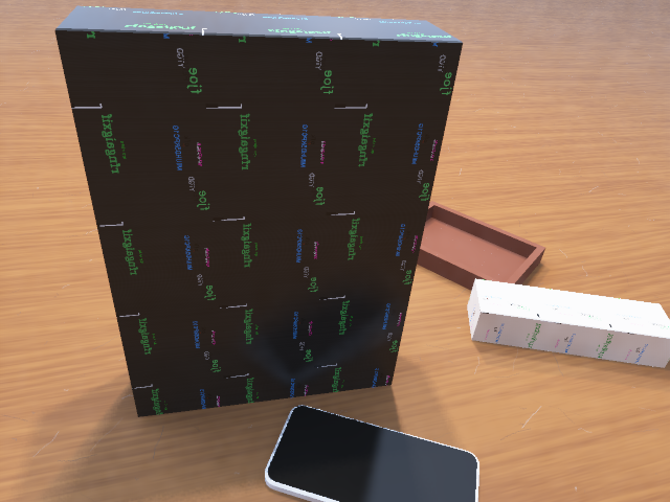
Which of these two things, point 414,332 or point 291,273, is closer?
point 291,273

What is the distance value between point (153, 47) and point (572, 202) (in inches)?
25.86

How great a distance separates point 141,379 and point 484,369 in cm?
28.6

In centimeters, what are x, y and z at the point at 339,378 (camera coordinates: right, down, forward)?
(0.4, 10.2, 41.5)

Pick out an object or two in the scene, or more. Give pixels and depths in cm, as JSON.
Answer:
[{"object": "phone", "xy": [365, 462], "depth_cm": 36.4}, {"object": "tray", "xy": [474, 249], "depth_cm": 61.4}, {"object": "box", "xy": [570, 323], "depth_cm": 46.3}]

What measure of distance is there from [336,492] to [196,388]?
4.99 inches

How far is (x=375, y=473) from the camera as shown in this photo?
358mm

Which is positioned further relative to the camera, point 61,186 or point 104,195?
point 61,186

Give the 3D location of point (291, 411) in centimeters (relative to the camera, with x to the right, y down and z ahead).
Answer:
(-3.3, 12.4, 39.6)

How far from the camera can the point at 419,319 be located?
0.507 meters

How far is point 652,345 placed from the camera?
1.524 ft

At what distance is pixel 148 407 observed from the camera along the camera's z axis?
0.385 metres

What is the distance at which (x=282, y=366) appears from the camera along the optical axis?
0.392m

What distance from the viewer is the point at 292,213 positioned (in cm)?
31.7

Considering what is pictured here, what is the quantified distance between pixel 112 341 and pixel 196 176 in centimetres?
23.4

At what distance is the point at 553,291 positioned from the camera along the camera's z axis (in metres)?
0.501

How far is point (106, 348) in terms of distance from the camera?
444 millimetres

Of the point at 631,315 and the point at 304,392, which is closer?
the point at 304,392
